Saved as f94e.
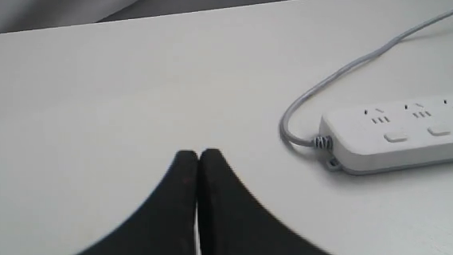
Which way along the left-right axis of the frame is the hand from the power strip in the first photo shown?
left
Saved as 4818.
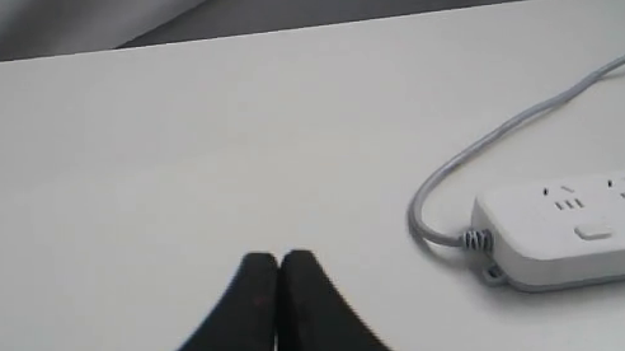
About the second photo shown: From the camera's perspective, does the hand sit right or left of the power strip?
left
